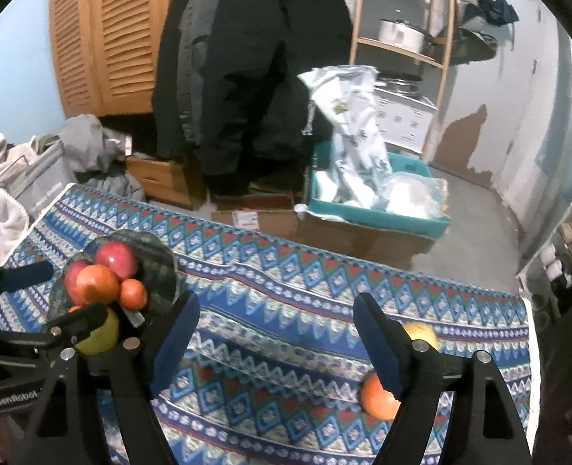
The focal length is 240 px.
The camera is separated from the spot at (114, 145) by 28 inches.
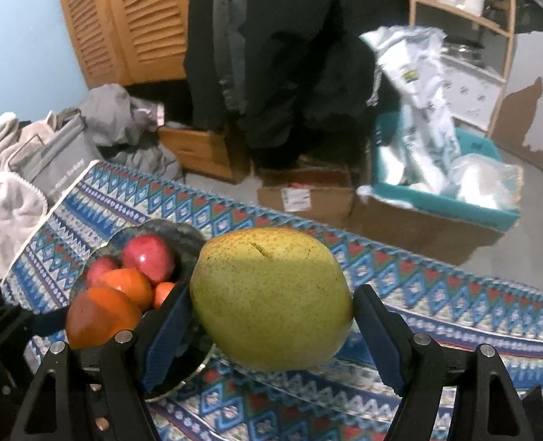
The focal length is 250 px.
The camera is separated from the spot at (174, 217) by 15 inches.
